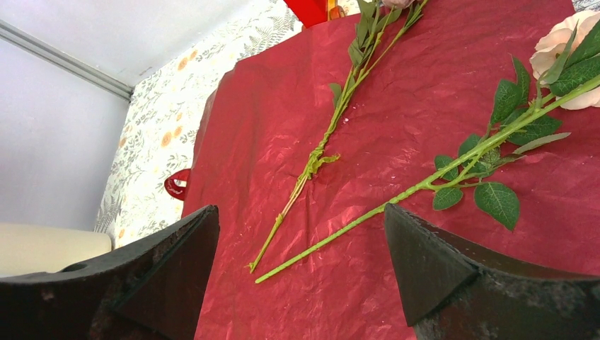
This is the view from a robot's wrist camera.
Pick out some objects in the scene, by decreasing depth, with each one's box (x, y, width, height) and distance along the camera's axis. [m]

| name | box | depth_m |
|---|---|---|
| red object | [164, 169, 26, 31] | 0.527 |
| white cylindrical object | [0, 223, 112, 54] | 0.517 |
| red wrapping sheet | [183, 0, 417, 340] | 0.431 |

